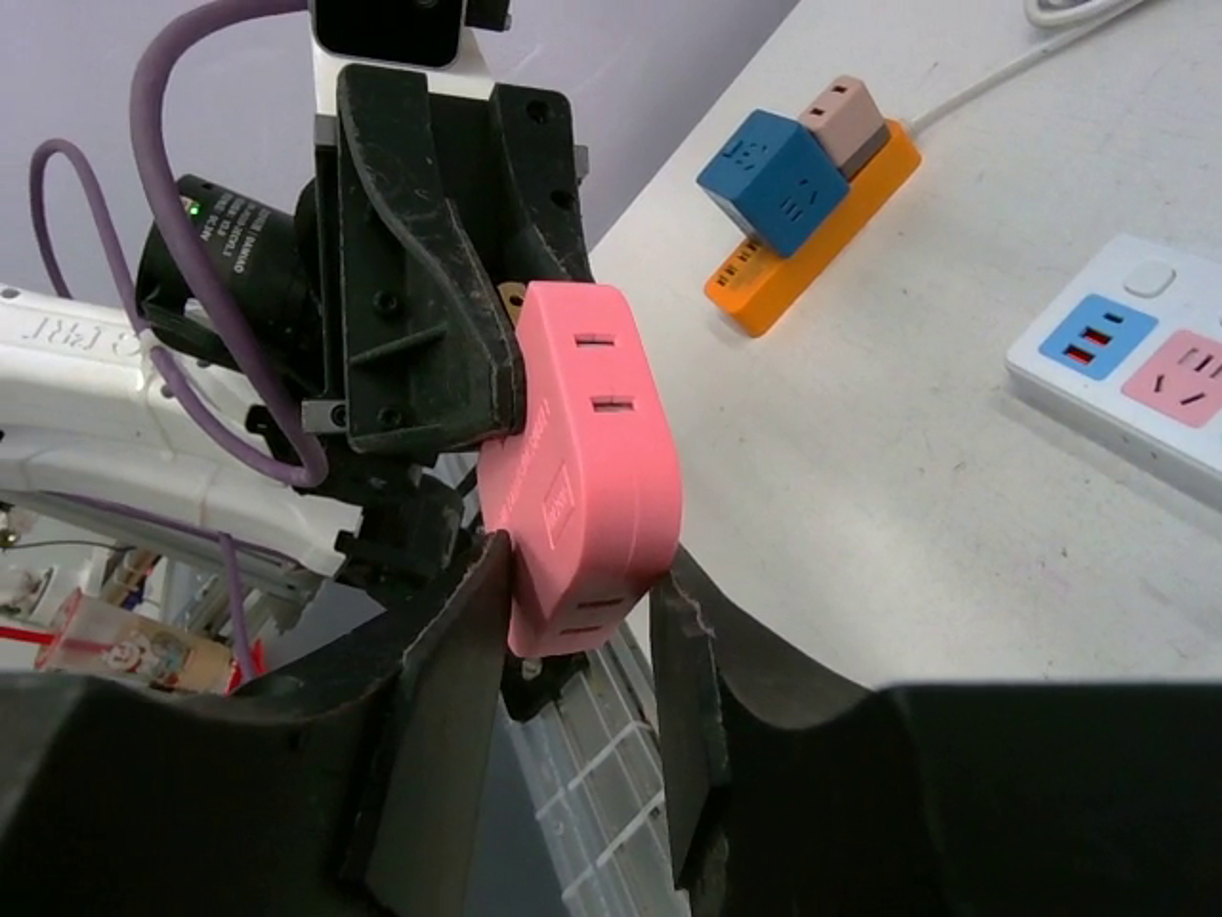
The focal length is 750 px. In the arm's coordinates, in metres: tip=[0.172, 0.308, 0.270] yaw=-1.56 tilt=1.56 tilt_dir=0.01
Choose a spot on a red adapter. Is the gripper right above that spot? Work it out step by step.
Red adapter: at (583, 488)
Where the gripper would land: (579, 553)
Error right in the picture ≈ 0.026 m
Error up in the picture ≈ -0.013 m, ignoring height (the point only appears above the landing spot because of the viewpoint)
Picture right, in the arm's axes = (cos(yaw), sin(yaw)) = (cos(-1.56), sin(-1.56)) = (0.011, -1.000)
Picture up, in the arm's axes = (-sin(yaw), cos(yaw)) = (1.000, 0.011)
Move = error right × picture right + error up × picture up = 0.026 × (0.011, -1.000) + (-0.013) × (1.000, 0.011) = (-0.013, -0.026) m
New position = tip + move = (0.172, 0.308) + (-0.013, -0.026) = (0.159, 0.282) m
Length of the move = √((-0.013)² + (-0.026)²) = 0.029 m
Lined up (within 0.02 m)? 0.029 ≥ 0.02, so no
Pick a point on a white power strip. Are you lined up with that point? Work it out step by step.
White power strip: at (1121, 358)
Where the gripper would land: (579, 553)
Error right in the picture ≈ 0.108 m
Error up in the picture ≈ 0.152 m
Picture right, in the arm's axes = (cos(yaw), sin(yaw)) = (cos(-1.56), sin(-1.56)) = (0.011, -1.000)
Picture up, in the arm's axes = (-sin(yaw), cos(yaw)) = (1.000, 0.011)
Move = error right × picture right + error up × picture up = 0.108 × (0.011, -1.000) + 0.152 × (1.000, 0.011) = (0.153, -0.106) m
New position = tip + move = (0.172, 0.308) + (0.153, -0.106) = (0.325, 0.202) m
Length of the move = √(0.153² + (-0.106)²) = 0.186 m
Lined up (within 0.02 m)? 0.186 ≥ 0.02, so no
